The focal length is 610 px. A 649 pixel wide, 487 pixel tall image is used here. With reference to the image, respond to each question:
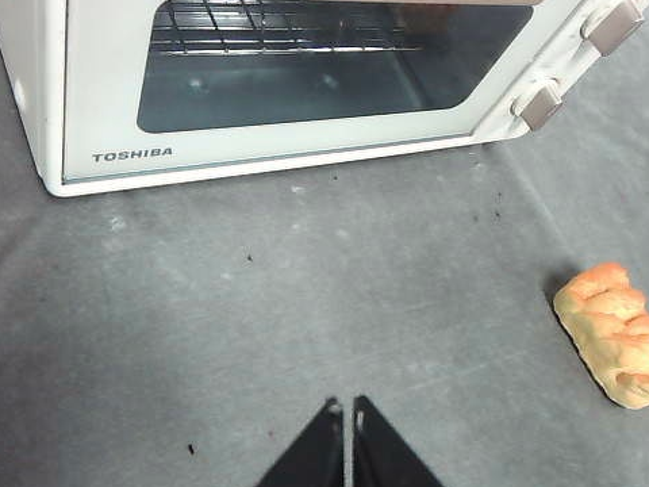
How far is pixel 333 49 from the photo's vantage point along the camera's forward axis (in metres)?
0.477

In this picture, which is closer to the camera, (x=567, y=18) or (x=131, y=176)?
(x=131, y=176)

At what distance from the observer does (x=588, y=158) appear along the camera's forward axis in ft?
1.915

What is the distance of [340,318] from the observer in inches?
15.37

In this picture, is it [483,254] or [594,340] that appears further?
[483,254]

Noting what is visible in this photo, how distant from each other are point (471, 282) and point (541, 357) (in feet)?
0.242

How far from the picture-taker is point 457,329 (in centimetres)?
42.1

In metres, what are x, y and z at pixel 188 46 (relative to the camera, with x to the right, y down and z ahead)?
(-0.092, -0.133, 0.428)

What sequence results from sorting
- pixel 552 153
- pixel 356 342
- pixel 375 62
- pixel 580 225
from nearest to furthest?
pixel 356 342, pixel 375 62, pixel 580 225, pixel 552 153

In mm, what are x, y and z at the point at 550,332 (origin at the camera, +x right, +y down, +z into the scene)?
(170, 66, 452)

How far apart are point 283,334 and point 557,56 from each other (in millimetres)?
268

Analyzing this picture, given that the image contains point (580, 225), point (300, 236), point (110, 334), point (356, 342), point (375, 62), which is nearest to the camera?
point (110, 334)

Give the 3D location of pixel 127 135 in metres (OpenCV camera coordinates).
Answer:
(-0.098, -0.053, 0.314)

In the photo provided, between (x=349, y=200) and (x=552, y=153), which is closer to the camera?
(x=349, y=200)

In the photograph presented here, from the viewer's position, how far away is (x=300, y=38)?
467 mm

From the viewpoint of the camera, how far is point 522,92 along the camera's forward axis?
45.4cm

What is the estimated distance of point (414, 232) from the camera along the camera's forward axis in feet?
1.487

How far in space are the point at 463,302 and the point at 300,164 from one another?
0.151 meters

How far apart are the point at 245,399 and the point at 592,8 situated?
1.054ft

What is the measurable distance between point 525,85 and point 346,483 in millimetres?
309

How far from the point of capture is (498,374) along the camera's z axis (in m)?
0.415

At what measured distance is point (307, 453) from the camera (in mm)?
93

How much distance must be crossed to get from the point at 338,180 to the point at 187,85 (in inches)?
4.81
